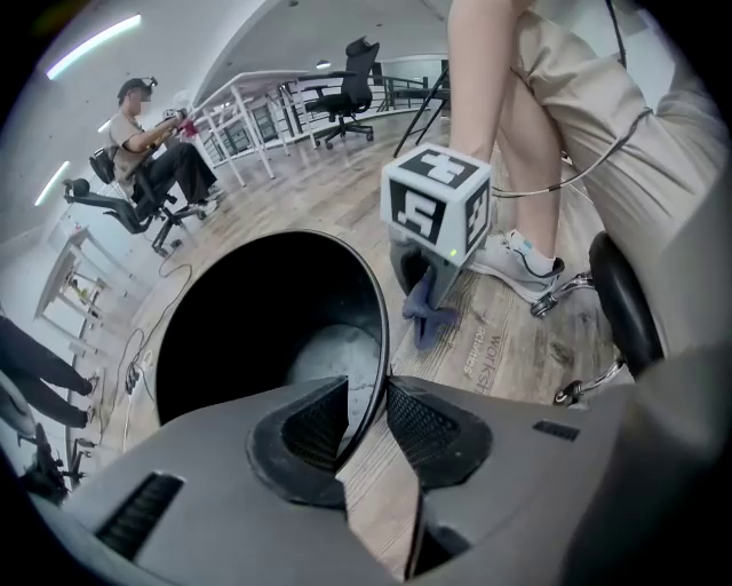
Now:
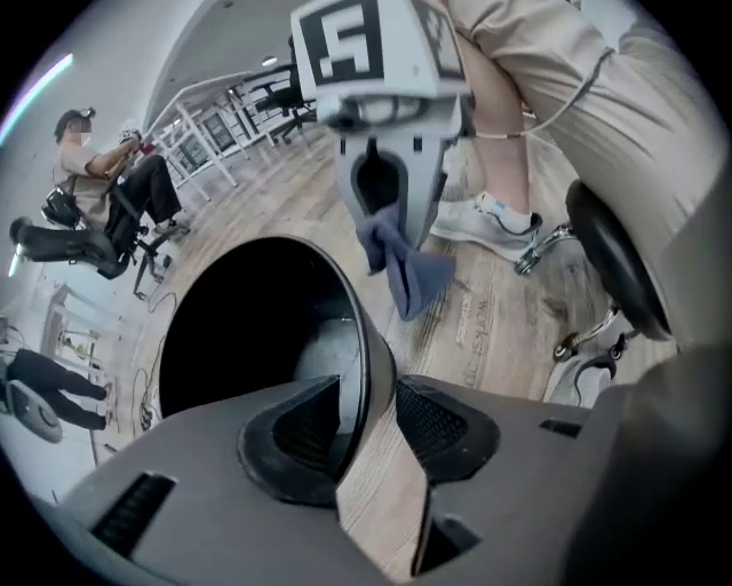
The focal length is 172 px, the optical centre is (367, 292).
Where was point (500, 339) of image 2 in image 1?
[506, 376]
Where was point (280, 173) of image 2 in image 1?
[317, 175]
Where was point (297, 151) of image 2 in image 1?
[337, 158]
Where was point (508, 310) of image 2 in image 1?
[518, 349]
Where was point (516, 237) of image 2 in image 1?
[537, 279]
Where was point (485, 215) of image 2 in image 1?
[511, 252]
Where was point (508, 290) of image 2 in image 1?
[521, 329]
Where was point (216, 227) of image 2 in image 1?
[246, 212]
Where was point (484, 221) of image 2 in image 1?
[509, 258]
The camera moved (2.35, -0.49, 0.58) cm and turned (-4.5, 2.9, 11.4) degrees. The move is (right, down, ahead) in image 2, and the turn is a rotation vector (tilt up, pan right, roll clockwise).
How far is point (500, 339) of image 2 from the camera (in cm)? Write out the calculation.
In image 1: (506, 376)
Lens distortion: too large to triangulate
Estimated depth ≈ 28.4 cm
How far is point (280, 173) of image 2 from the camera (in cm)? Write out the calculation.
In image 1: (317, 175)
Lens distortion: too large to triangulate
Estimated depth ≈ 84.1 cm
